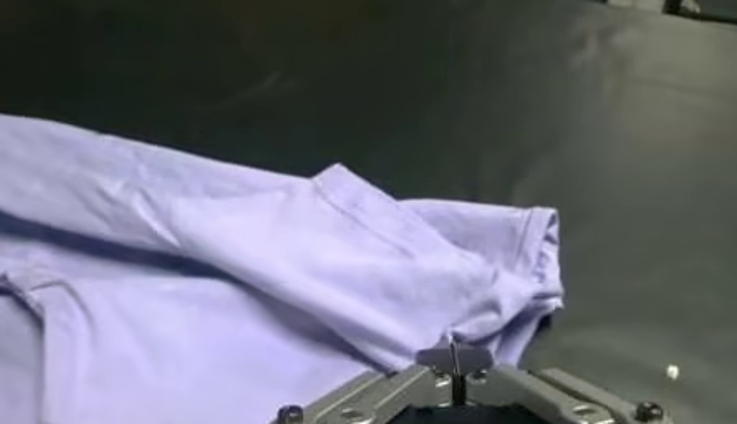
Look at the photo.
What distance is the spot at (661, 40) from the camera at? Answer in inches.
18 in
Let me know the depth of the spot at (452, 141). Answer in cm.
37 cm
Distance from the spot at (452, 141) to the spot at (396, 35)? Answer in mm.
153 mm
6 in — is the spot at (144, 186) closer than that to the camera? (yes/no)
no
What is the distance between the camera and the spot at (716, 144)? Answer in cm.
35 cm
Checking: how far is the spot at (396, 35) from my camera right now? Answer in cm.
47 cm
